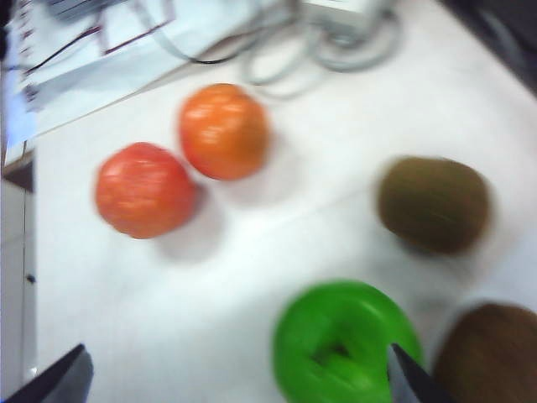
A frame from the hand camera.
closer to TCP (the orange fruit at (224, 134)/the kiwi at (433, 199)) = the kiwi
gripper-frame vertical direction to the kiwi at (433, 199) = down
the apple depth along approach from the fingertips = 7.1cm
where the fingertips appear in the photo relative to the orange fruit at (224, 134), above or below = below
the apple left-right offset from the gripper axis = 4.0cm right
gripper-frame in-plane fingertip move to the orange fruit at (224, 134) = 3.1cm left, 2.3cm down
